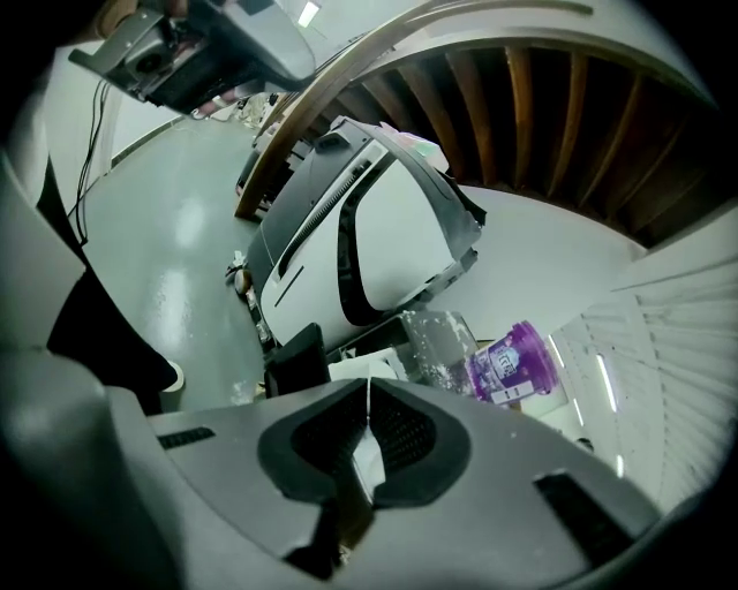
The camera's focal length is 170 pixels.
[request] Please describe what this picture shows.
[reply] A tilted fisheye view from a gripper shows a large white and grey machine-like object, a purple tub, a clear container, a shiny greenish-grey floor and a curved wooden staircase, with a hand holding a grey device at the top.
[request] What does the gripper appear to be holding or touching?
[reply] Something thin and white appears to be between the gripper's dark jaws.
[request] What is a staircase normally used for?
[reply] Walking between floors
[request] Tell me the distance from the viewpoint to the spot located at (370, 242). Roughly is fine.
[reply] 0.45 m.
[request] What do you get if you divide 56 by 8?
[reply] Dividing 56 by 8 gives 7.
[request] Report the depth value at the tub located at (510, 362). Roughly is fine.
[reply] 0.27 m.
